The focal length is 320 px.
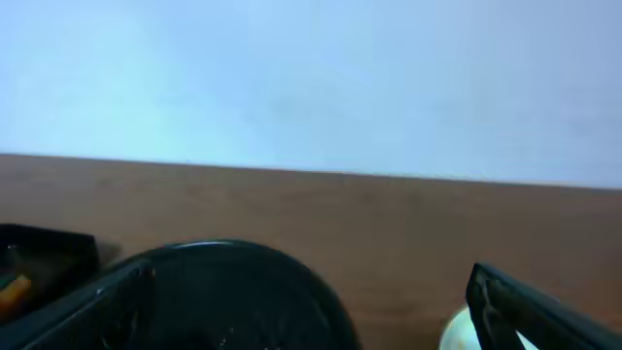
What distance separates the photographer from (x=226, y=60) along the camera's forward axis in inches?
22.50

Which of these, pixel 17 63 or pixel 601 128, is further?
pixel 17 63

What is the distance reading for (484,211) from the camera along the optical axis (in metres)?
0.527

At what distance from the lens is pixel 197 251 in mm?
434

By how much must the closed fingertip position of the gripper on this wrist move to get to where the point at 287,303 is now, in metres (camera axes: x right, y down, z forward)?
(-0.024, 0.118, 0.275)

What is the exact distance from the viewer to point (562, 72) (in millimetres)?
516

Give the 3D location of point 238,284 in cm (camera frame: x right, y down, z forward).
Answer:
(-8.8, 14.0, 39.7)

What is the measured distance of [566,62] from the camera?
1.669 feet

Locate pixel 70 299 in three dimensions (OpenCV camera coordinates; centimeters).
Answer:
(-5.1, 2.7, 6.7)

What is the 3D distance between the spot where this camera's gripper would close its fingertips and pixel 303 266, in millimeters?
322

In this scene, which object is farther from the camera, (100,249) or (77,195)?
(77,195)

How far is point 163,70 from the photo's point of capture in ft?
1.965

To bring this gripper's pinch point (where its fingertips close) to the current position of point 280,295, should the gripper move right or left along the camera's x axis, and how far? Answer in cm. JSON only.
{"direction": "left", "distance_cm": 3.3}

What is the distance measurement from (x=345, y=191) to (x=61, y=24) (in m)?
0.620

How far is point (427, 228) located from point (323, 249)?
169 mm

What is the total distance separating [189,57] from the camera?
1.902 ft

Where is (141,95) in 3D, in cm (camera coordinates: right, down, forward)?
(-33.5, -15.6, 63.0)

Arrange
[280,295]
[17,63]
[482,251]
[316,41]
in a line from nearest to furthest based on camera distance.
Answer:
[280,295], [482,251], [316,41], [17,63]

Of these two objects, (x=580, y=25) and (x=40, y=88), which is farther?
(x=40, y=88)

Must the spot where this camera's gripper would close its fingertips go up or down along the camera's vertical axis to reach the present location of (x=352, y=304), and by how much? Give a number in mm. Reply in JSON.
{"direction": "down", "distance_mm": 120}

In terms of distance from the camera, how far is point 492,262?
42.6cm

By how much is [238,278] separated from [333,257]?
13.2 centimetres

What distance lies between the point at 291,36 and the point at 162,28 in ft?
0.773

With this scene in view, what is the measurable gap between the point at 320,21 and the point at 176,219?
0.406 meters

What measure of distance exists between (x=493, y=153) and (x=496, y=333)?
0.595 meters

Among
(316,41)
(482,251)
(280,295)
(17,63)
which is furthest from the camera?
(17,63)

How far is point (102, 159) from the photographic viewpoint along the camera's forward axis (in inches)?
28.51
